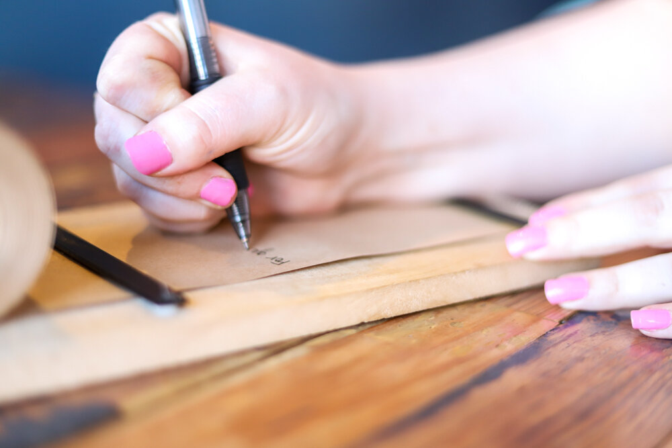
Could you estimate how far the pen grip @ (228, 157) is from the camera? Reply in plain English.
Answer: Measured from the camera, the pen grip @ (228, 157) is 281 millimetres away.
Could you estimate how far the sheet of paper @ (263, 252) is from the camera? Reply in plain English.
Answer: Measured from the camera, the sheet of paper @ (263, 252) is 267 millimetres away.
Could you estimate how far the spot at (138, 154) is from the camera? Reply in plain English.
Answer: Measured from the camera, the spot at (138, 154) is 254 millimetres away.
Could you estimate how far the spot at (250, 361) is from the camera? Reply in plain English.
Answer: Measured from the camera, the spot at (250, 361) is 215 millimetres away.
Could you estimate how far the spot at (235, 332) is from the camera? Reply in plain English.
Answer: Measured from the camera, the spot at (235, 332) is 219 millimetres away.
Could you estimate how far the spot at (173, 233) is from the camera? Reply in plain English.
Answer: Measured from the camera, the spot at (173, 233) is 287 millimetres away.
